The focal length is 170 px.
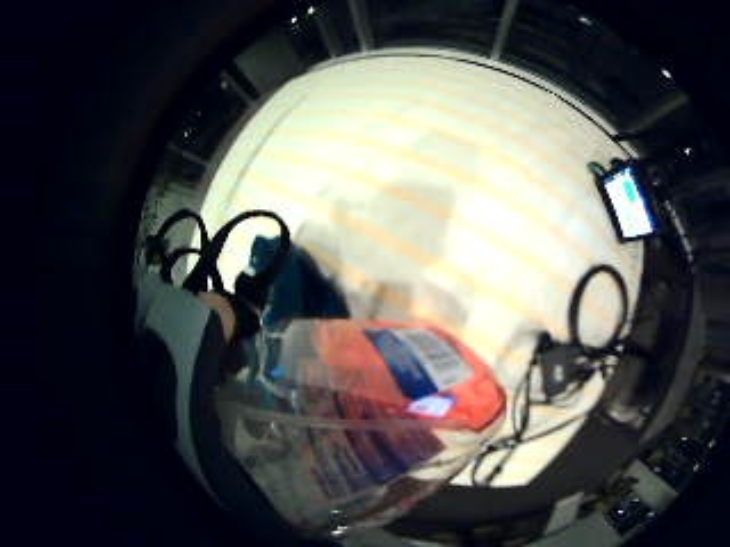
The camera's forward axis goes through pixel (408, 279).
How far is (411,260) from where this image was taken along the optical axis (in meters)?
0.22

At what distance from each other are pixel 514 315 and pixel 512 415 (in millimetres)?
130

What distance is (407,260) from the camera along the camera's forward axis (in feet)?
0.73

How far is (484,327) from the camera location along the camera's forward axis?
207 millimetres

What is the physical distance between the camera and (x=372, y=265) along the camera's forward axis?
0.23 m

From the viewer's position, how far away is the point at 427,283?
0.22m

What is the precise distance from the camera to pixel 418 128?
22.5 centimetres

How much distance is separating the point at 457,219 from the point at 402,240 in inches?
3.03

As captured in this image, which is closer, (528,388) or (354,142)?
(528,388)

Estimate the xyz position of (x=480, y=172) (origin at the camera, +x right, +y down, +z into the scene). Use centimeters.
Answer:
(10.3, -15.5, 21.1)

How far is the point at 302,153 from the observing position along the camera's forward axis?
24.6 centimetres

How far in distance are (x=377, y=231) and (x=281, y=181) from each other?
0.24 m

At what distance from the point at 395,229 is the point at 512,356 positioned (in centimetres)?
23.5

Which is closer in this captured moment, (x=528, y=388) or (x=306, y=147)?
(x=528, y=388)

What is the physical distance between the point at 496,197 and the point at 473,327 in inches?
7.06

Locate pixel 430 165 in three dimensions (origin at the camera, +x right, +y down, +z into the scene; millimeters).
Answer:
(31, -167, 221)

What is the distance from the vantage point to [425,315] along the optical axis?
8.56 inches

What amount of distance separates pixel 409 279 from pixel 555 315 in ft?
0.71

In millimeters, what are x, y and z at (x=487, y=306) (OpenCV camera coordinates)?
(100, 34, 207)

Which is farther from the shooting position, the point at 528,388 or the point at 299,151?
the point at 299,151

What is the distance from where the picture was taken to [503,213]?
206 mm
